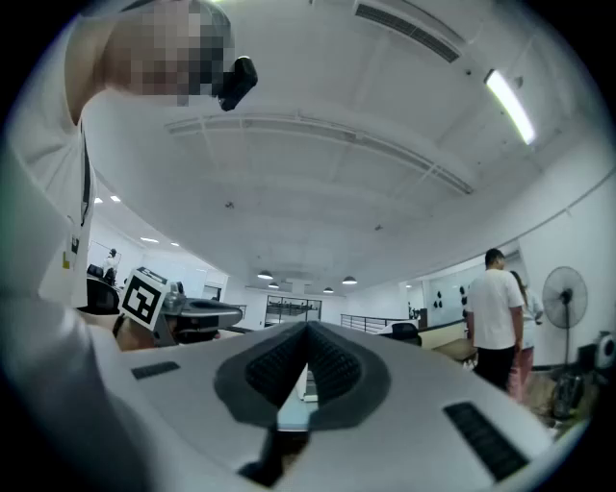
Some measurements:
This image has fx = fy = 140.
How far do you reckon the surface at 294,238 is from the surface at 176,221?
3.13 meters or so.

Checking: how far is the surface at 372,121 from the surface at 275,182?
It's about 2.04 meters.

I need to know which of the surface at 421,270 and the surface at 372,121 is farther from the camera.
The surface at 421,270 sits farther back.

